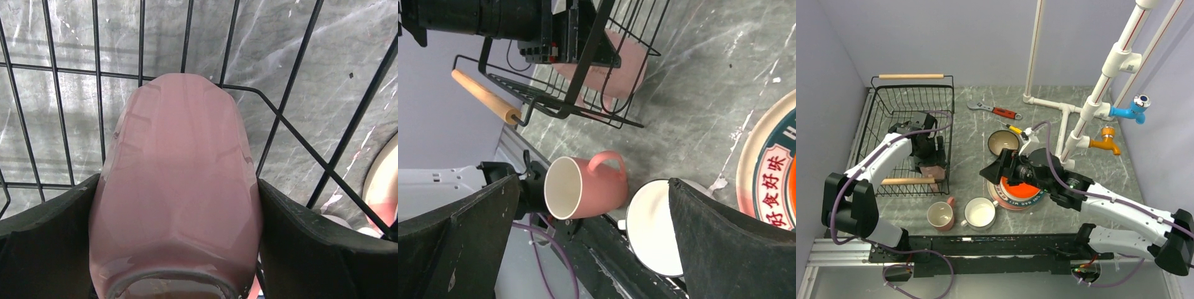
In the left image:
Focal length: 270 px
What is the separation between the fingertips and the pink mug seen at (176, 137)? Roughly 0.042 m
